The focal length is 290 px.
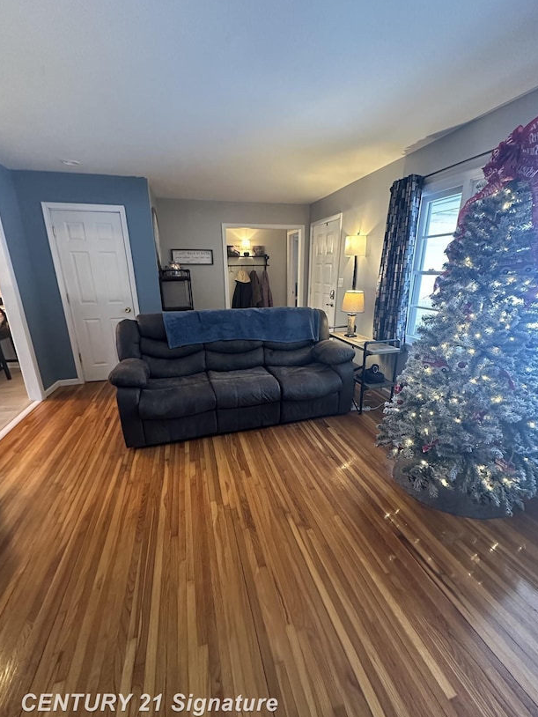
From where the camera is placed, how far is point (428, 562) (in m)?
1.45

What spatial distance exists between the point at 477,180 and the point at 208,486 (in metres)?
3.13

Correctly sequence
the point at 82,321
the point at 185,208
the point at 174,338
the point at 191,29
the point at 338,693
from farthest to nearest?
the point at 185,208, the point at 82,321, the point at 174,338, the point at 191,29, the point at 338,693

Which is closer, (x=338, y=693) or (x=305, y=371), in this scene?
(x=338, y=693)

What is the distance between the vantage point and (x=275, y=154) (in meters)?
2.85

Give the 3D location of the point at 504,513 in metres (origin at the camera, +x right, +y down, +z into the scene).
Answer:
(1.43, 0.94, 1.75)

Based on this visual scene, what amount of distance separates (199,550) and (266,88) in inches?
106

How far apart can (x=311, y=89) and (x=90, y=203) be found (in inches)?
113

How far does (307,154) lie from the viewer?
2872mm

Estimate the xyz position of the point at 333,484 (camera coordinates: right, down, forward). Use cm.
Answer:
(45, 87, 201)

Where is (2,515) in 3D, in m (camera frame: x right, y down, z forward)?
(-1.62, 0.96, 1.79)

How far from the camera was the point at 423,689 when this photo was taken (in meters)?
1.01

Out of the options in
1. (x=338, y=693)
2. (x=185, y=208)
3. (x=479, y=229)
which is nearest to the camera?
(x=338, y=693)

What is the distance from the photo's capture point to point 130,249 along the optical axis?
3.72 metres

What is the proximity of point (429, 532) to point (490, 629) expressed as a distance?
47 cm

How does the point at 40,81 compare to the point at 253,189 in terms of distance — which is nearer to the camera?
the point at 40,81

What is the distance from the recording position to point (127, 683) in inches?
40.9

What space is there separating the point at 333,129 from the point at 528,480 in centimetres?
281

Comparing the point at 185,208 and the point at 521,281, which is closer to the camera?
the point at 521,281

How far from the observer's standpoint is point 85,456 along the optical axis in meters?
2.36

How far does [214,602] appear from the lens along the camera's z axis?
50.7 inches

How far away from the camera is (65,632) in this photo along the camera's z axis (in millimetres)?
1187

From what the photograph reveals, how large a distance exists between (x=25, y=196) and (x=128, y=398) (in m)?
2.82
